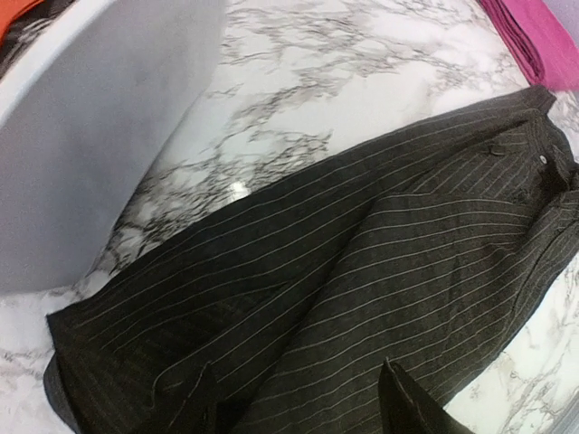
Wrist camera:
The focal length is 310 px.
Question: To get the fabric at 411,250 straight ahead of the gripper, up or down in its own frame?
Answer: down

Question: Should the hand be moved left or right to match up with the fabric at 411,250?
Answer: right

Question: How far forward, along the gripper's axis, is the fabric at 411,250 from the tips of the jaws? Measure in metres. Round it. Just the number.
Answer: 0.13

